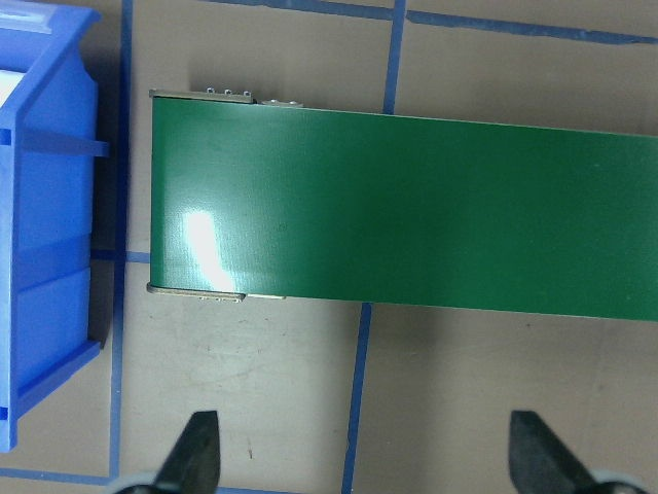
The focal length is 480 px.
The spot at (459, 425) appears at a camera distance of 484 millimetres.
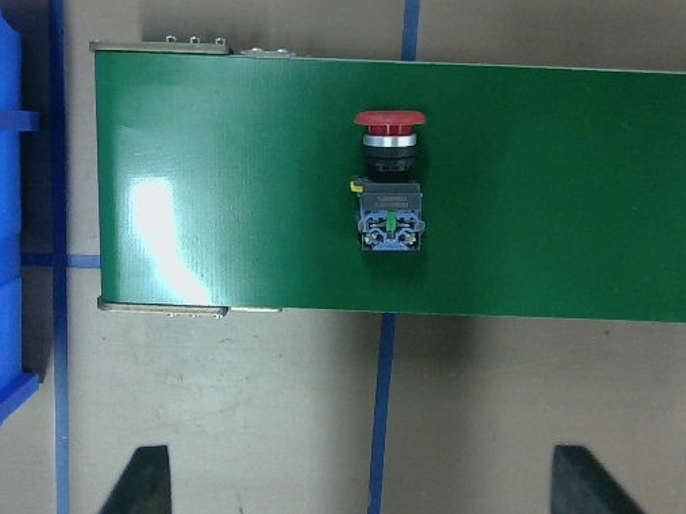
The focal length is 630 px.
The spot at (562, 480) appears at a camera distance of 143 millimetres.
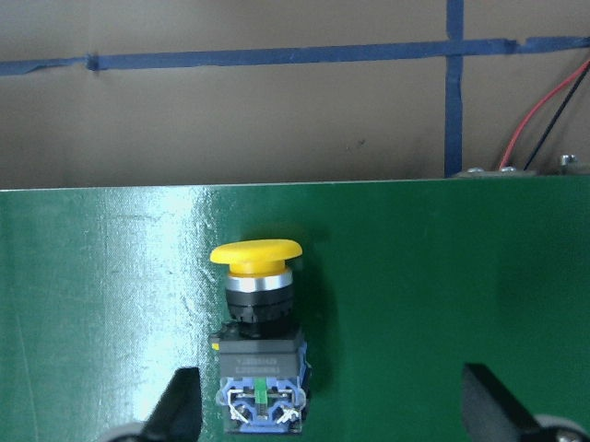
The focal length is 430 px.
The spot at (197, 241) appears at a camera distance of 208 millimetres.
